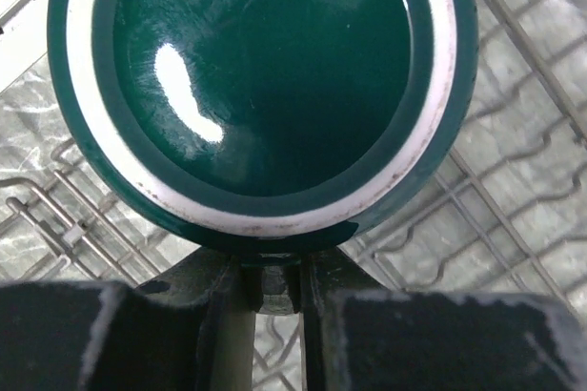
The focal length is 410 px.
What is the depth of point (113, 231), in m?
0.237
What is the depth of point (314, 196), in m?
0.086
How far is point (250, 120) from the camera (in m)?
0.086
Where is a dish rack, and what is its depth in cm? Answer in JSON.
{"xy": [556, 212], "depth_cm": 22.1}
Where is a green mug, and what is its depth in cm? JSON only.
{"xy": [262, 54], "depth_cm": 8.4}
